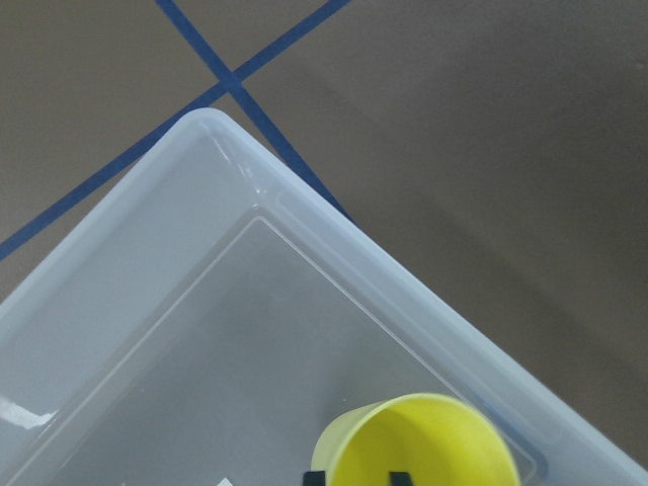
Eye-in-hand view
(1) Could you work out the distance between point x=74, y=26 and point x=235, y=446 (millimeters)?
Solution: approx 301 mm
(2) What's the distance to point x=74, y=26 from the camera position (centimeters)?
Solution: Depth: 32.8 cm.
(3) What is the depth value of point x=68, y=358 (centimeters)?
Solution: Point x=68, y=358 sits about 26.9 cm away.
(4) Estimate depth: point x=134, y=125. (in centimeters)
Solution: It's about 30.8 cm away.
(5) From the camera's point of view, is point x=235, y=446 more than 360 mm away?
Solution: No.
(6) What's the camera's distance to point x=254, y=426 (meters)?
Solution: It's roughly 0.262 m from the lens.
